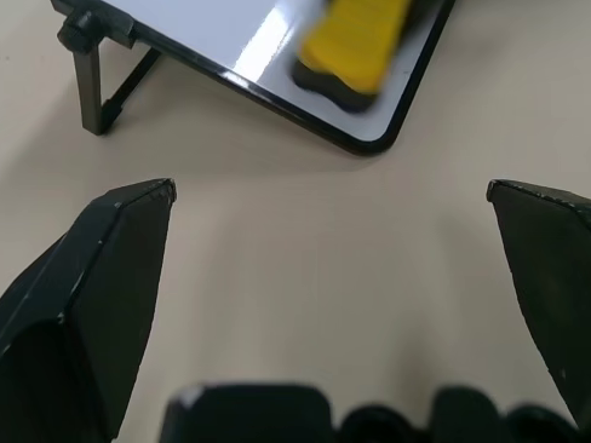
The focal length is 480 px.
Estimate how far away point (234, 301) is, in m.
0.166
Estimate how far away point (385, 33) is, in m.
0.172
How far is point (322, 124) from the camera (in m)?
0.179
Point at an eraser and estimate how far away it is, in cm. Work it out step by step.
Location: (362, 15)
Opposite edges: (327, 10), (398, 42)
Apparent size = √((398 - 327)² + (42 - 10)²) = 78 px
Actual size ≈ 2.9 cm
Depth = focal length × actual size / apparent size = 480 × 2.9 / 78 = 17.8 cm
